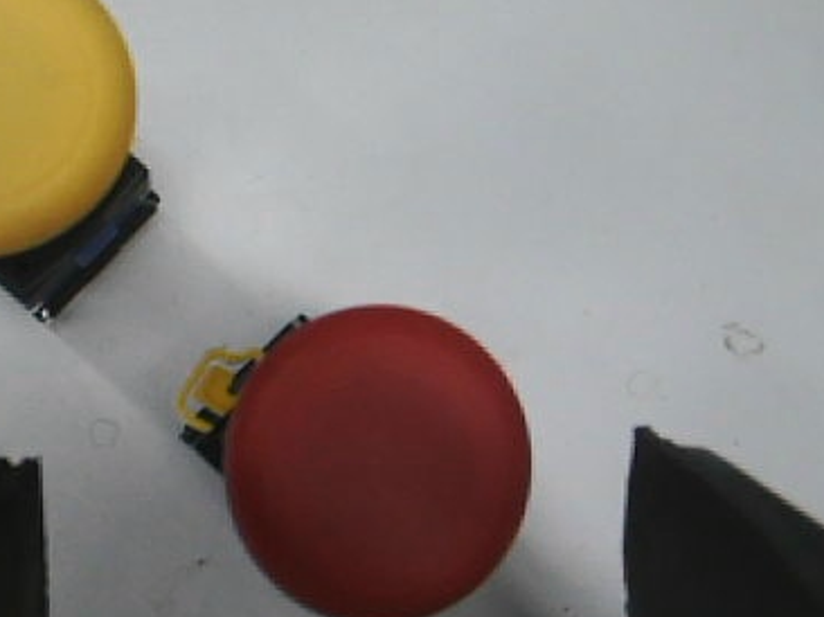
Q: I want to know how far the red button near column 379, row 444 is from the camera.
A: 13.6 cm or so.
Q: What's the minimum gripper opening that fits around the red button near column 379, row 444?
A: 3.8 cm wide.
